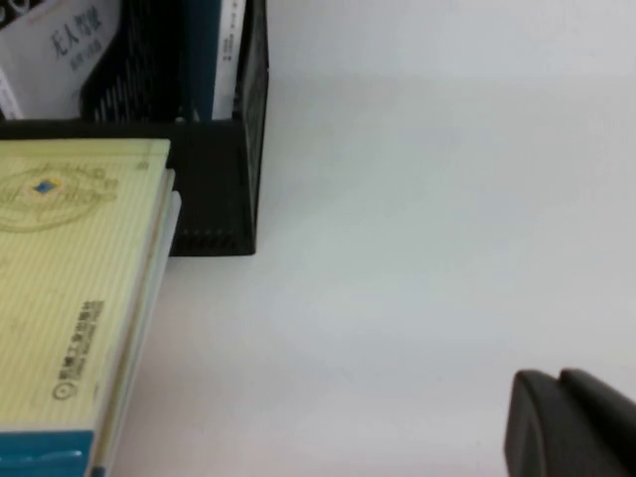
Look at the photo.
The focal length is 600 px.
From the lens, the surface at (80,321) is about 21.8 centimeters away.
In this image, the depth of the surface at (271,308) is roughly 34.0 centimeters.
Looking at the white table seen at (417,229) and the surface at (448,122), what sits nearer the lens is the white table seen at (417,229).
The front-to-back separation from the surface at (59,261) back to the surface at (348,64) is 31.8 centimeters.
